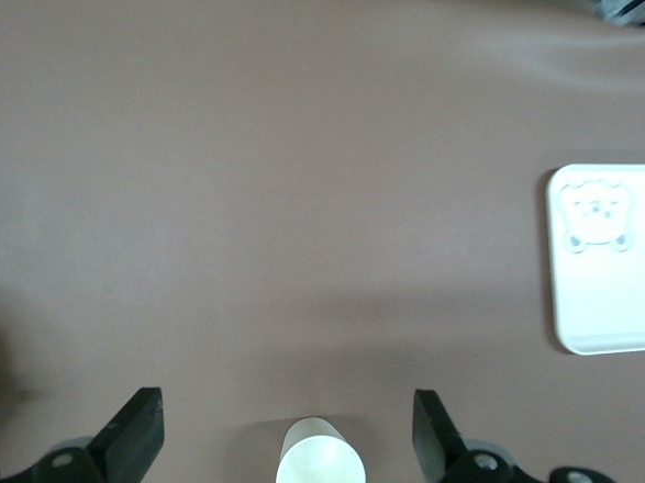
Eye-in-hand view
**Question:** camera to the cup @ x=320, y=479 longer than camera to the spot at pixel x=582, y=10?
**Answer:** nope

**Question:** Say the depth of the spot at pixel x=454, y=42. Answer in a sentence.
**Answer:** Judging by eye, the spot at pixel x=454, y=42 is 0.502 m from the camera.

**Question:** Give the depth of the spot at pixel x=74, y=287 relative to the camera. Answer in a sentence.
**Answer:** The camera's distance to the spot at pixel x=74, y=287 comes out to 0.410 m.

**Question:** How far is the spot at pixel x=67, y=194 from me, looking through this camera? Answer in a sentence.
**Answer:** Measured from the camera, the spot at pixel x=67, y=194 is 0.415 m away.

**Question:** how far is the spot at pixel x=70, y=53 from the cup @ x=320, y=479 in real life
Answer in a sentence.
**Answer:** The distance from the cup @ x=320, y=479 to the spot at pixel x=70, y=53 is 0.476 m.

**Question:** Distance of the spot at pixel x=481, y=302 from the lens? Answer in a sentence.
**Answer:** Looking through the camera, the spot at pixel x=481, y=302 is about 0.482 m away.

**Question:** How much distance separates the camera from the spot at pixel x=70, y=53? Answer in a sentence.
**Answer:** The spot at pixel x=70, y=53 sits 0.427 m from the camera.

